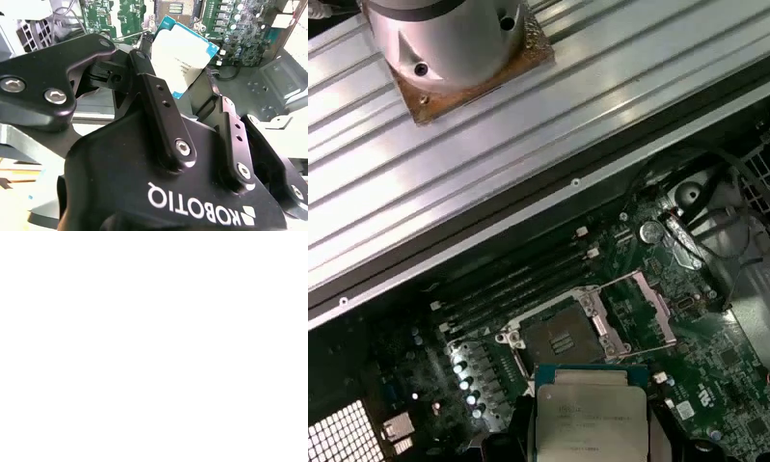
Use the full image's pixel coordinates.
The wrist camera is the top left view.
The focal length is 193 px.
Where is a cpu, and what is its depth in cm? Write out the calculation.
Position in the image: (185, 50)
Opposite edges: (152, 44), (199, 73)
Size in the image = √((199 - 152)² + (73 - 44)²) = 55 px
Real size ≈ 4.0 cm
Distance = focal length × real size / size in the image = 193 × 4.0 / 55 = 14.0 cm
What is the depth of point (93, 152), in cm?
5.3
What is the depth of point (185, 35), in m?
0.124
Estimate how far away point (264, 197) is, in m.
0.072
